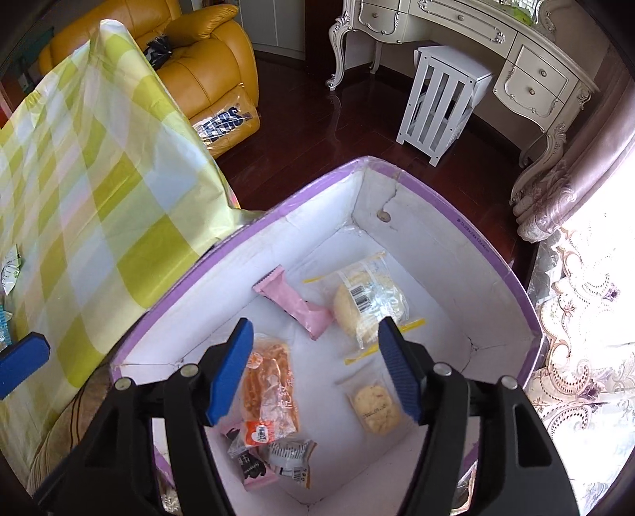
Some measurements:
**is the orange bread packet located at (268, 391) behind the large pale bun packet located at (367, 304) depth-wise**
No

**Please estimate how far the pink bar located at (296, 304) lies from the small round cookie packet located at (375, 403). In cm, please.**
13.4

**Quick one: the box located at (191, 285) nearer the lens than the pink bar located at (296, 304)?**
Yes

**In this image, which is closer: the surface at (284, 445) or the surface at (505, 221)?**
surface at (284, 445)

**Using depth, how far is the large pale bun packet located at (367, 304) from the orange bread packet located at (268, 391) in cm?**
12.1

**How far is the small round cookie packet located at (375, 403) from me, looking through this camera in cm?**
21.6

